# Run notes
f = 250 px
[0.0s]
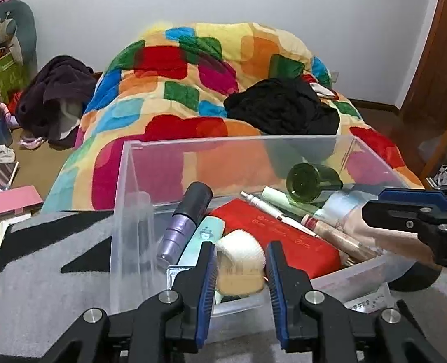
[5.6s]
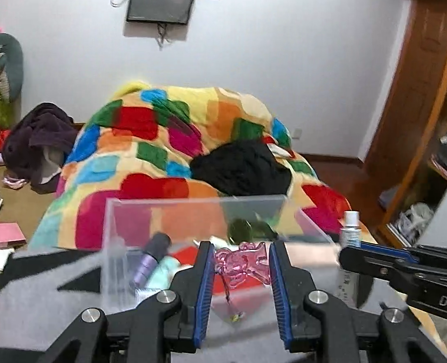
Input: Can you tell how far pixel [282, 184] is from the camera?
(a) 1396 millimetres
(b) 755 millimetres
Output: b
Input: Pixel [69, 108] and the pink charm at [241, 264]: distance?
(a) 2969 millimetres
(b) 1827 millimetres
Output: b
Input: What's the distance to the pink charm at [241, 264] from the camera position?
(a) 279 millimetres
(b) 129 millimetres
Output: b
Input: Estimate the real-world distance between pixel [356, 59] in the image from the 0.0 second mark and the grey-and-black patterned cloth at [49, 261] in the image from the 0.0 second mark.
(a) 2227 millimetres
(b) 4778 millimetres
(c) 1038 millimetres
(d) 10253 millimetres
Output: a
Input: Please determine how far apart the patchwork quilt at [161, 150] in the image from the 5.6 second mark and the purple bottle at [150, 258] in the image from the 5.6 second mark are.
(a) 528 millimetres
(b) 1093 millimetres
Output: a
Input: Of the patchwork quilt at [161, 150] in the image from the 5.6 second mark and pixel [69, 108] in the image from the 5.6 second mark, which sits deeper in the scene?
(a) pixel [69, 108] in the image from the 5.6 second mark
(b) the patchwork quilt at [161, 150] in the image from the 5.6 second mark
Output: a
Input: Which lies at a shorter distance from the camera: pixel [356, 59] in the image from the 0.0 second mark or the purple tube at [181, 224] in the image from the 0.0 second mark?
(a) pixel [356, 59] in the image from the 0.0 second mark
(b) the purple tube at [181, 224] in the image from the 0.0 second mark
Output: b
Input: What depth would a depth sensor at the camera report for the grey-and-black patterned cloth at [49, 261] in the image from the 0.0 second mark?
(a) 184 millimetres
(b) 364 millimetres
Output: a
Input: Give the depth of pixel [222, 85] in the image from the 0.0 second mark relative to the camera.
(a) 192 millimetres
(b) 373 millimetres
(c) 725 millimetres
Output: c
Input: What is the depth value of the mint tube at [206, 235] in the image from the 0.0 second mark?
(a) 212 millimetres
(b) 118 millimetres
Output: a
